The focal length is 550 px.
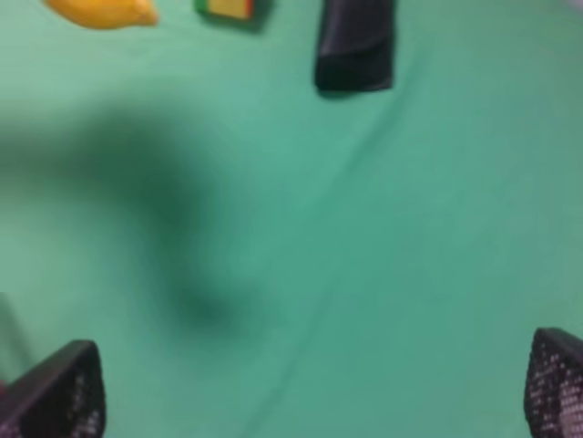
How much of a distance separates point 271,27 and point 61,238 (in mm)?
282

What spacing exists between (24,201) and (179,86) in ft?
0.542

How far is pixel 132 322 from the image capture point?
15.09 inches

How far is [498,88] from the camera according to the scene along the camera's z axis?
51.1cm

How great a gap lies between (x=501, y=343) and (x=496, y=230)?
0.091 metres

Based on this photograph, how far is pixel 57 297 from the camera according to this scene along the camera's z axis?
0.392 m

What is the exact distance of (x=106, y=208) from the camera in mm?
433

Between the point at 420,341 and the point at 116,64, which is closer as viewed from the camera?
the point at 420,341

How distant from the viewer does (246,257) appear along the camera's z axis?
414 millimetres

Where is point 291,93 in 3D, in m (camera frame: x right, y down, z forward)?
(-0.002, -0.114, 0.502)

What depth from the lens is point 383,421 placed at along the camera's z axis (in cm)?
35.5

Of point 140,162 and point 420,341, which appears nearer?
point 420,341

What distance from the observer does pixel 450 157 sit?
468 millimetres

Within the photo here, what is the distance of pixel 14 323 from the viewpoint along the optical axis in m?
0.380

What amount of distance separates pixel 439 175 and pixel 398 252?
8.3cm

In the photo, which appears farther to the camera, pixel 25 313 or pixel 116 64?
pixel 116 64

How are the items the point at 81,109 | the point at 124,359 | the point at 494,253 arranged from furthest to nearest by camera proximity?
the point at 81,109
the point at 494,253
the point at 124,359

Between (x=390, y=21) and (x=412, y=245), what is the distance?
224 millimetres

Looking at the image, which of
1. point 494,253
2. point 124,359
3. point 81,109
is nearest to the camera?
point 124,359

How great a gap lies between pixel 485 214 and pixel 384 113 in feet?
0.412

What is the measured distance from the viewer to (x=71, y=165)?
454mm

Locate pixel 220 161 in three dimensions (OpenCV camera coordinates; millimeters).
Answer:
(-60, -49, 461)

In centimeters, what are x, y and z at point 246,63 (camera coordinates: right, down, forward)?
(-4.4, -14.6, 52.0)
